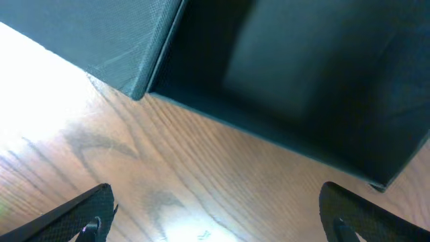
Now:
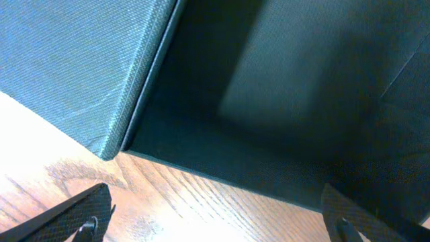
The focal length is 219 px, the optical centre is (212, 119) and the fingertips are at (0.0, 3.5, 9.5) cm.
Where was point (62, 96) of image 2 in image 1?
[99, 47]
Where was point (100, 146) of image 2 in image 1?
[130, 87]
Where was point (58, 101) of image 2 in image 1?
[95, 52]
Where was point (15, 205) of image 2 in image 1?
[40, 174]
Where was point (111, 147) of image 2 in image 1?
[139, 88]
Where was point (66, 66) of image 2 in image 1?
[104, 22]
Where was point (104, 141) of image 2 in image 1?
[134, 82]
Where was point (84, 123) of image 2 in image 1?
[118, 68]
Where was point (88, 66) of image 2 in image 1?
[123, 20]
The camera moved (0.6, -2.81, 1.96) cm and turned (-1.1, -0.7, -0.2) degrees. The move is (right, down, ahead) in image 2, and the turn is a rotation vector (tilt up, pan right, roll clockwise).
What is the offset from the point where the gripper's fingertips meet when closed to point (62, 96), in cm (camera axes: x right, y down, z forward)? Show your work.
Match in image 1: (99, 47)
Lens distortion: small
Without the rotation = (99, 47) rotated by (1.1, 0.7, 0.2) degrees = (102, 42)
Parallax in y = 42 - 96 = -54 px
Pixels from centre = 42 - 119 = -77 px
Depth = (focal length × move down - pixels from centre × move ahead) / parallax = (219 × (-2.81) - (-77) × 1.96) / (-54) = (-615.39 - (-150.92)) / (-54) = -464.47 / (-54) = 8.6 cm
Right of the camera = (x - centre x) × depth / focal length = (62 - 212) × 8.6 / 219 = -5.9 cm
Down from the camera = (y - centre y) × depth / focal length = (96 - 119) × 8.6 / 219 = -0.9 cm
Offset = (right, down, depth) - fingertips = (-5.9, -0.9, 8.6) - (0.0, 3.5, 9.5) = (-5.9, -4.4, -0.9) cm
Is that point where the fingertips would close? no
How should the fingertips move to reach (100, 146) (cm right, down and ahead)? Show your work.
Match in image 1: (130, 87)
Lens distortion: small
Without the rotation = (130, 87) rotated by (1.1, 0.7, 0.2) degrees = (133, 83)
Parallax in y = 83 - 146 = -63 px
Pixels from centre = 83 - 119 = -36 px
Depth = (focal length × move down - pixels from centre × move ahead) / parallax = (219 × (-2.81) - (-36) × 1.96) / (-63) = (-615.39 - (-70.56)) / (-63) = -544.83 / (-63) = 8.6 cm
Right of the camera = (x - centre x) × depth / focal length = (100 - 212) × 8.6 / 219 = -4.4 cm
Down from the camera = (y - centre y) × depth / focal length = (146 - 119) × 8.6 / 219 = 1.1 cm
Offset = (right, down, depth) - fingertips = (-4.4, 1.1, 8.6) - (0.0, 3.5, 9.5) = (-4.4, -2.4, -0.9) cm
Is that point where the fingertips would close? no
